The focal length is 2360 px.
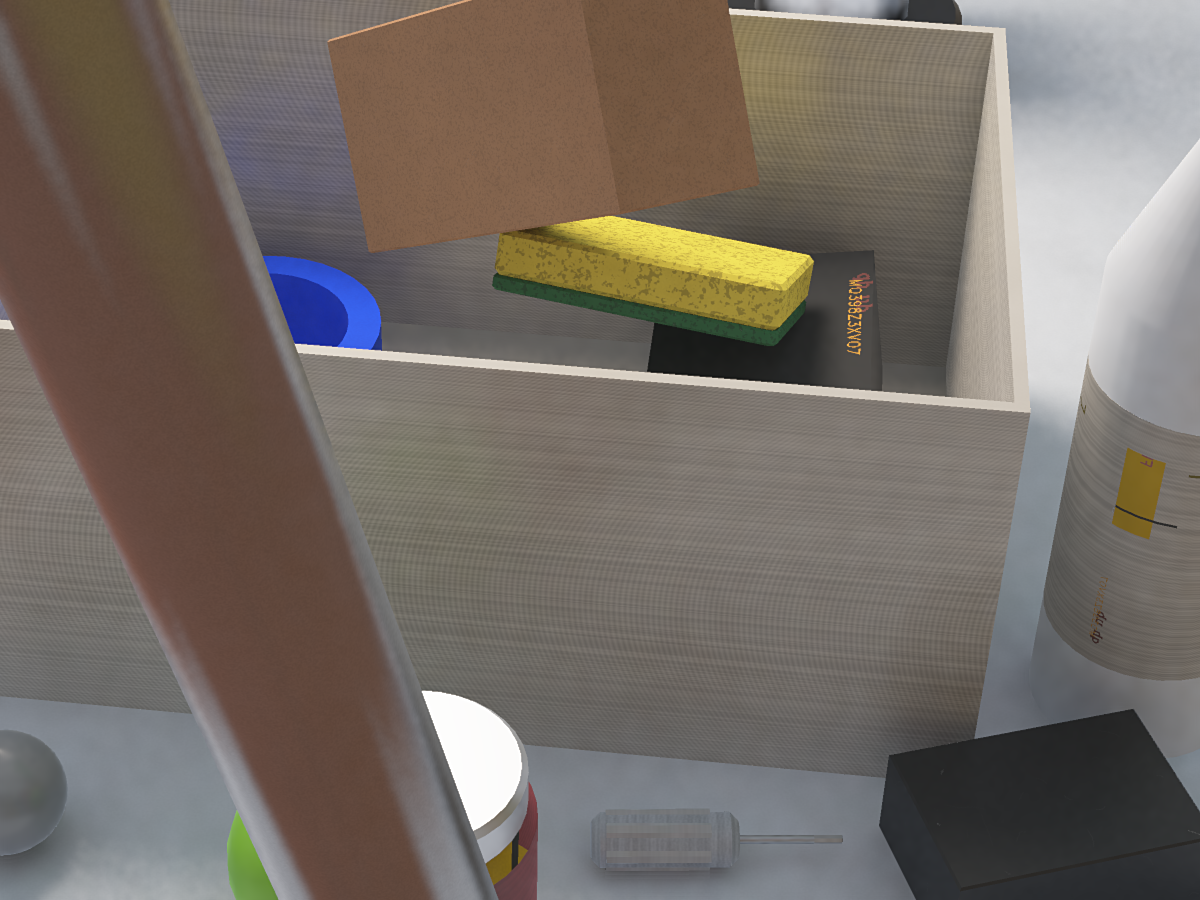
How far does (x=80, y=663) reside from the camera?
86.6cm

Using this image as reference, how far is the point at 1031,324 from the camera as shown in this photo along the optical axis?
108.9cm

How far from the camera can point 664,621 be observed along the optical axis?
82.4 cm

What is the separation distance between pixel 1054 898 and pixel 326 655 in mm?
392

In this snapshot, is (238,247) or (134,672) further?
(134,672)

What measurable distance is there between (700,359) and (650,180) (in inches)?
6.20

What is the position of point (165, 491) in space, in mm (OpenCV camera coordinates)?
(-80, 8, 436)

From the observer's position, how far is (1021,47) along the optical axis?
129.9 cm

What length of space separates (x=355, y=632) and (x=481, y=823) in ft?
0.60

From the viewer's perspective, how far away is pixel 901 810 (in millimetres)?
814

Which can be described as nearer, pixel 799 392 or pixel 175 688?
pixel 799 392

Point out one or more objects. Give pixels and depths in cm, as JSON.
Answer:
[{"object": "box", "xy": [539, 114], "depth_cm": 81.3}]

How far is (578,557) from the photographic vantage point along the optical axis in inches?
31.88

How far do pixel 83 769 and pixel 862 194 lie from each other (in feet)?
1.32

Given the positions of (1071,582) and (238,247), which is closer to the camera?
(238,247)

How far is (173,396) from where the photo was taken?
422 mm

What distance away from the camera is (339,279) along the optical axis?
1014mm

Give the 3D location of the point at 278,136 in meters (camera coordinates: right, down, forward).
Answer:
(-0.139, -0.135, 1.018)
